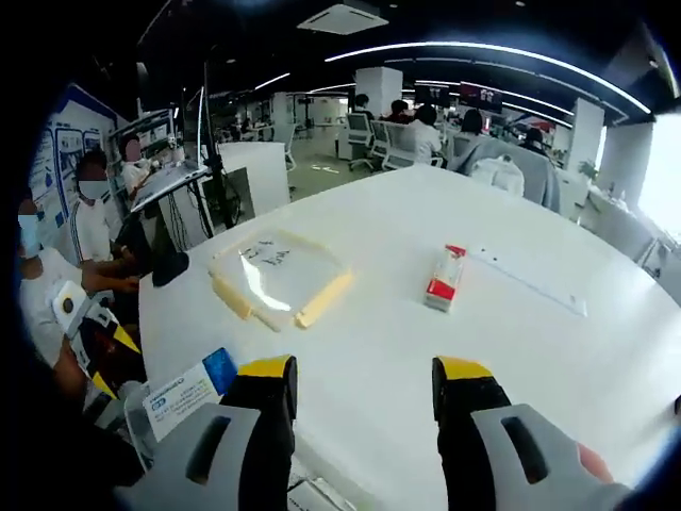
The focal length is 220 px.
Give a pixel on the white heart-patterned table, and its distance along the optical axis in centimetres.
I can't spot any white heart-patterned table.
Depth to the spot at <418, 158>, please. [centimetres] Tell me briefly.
199.5 cm, roughly.
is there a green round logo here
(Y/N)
N.
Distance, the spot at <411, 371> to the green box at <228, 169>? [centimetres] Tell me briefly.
I can't answer that: there isn't a green box in the photo.
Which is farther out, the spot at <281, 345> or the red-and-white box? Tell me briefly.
The red-and-white box lies farther out.
